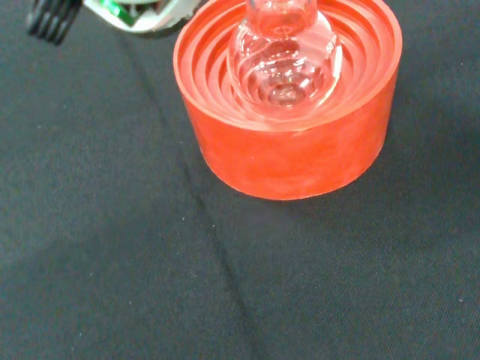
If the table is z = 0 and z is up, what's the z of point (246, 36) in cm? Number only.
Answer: 5.7
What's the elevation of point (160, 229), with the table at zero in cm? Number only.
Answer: 0.0
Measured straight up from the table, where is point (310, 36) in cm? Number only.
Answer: 5.6
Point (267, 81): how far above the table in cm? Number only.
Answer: 4.2
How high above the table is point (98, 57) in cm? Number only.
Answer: 0.0
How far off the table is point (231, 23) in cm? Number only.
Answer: 4.3
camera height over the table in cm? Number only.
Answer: 17.6
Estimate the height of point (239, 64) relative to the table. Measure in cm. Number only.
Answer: 4.7
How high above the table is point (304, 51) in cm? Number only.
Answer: 5.1
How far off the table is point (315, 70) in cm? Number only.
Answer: 4.3
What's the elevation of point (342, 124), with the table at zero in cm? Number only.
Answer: 4.5
